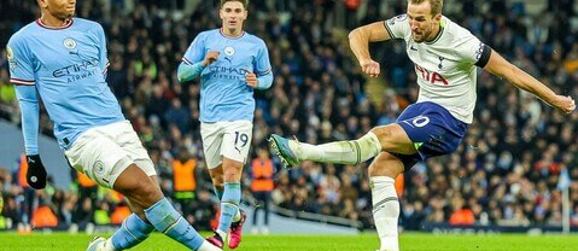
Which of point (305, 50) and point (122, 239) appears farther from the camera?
point (305, 50)

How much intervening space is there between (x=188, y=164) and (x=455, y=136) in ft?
47.6

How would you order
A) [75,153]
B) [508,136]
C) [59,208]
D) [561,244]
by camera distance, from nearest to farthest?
[75,153]
[561,244]
[59,208]
[508,136]

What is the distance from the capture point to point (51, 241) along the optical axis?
17.6 m

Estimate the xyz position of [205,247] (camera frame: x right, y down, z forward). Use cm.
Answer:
(-62, 92, 1042)

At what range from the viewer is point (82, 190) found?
2659cm

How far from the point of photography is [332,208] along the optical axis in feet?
96.8

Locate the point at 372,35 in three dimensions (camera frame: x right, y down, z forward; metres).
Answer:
(0.70, -0.76, 11.68)

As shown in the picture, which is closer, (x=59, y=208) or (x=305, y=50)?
(x=59, y=208)

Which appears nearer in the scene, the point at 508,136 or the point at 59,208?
the point at 59,208

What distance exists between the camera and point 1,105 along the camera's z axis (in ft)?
96.4

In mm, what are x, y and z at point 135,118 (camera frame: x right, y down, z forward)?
(-3246, -141, 29500)

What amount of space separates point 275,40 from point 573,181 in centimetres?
874

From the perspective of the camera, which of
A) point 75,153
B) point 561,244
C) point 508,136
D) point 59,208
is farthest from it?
point 508,136

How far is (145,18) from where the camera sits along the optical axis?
3472 cm

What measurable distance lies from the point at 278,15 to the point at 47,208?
12576mm

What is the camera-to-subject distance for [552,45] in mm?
37627

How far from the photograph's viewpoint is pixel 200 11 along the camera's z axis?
35355mm

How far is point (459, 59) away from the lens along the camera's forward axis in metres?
11.6

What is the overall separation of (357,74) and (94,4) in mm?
6891

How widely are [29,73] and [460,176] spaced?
21.0 meters

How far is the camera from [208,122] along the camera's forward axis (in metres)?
15.9

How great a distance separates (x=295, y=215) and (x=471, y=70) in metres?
17.3
